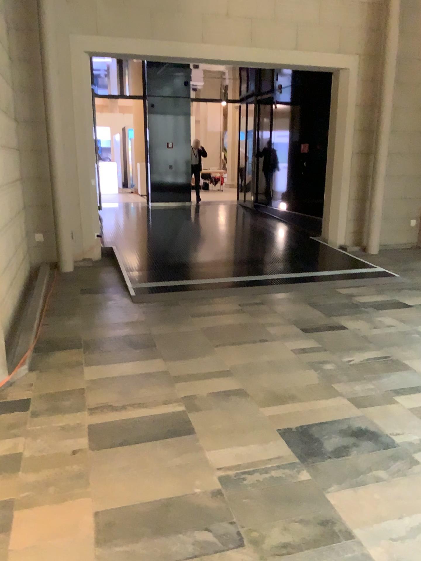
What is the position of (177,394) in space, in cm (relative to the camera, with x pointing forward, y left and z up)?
(312, 23, -77)

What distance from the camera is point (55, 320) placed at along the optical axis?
4.41m

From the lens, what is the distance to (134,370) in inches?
137

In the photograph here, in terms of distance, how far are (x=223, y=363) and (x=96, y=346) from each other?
1.09 metres

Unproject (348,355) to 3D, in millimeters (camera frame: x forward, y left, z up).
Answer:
(3742, -1101, -611)

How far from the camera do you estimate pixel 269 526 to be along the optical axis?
78.4 inches

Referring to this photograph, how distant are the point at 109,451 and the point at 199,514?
0.68m

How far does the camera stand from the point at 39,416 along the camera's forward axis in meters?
2.85

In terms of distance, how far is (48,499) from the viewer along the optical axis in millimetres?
2152

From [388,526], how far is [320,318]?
8.91 feet

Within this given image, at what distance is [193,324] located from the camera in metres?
4.44

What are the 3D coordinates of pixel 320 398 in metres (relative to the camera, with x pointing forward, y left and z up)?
(3.05, -0.71, -0.79)

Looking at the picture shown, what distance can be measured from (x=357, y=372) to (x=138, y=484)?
6.17 feet

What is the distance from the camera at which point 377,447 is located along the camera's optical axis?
253cm

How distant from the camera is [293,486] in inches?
88.0

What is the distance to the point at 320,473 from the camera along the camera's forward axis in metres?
2.33

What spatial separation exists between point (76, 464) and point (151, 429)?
47 centimetres

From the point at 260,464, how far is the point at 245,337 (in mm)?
1773
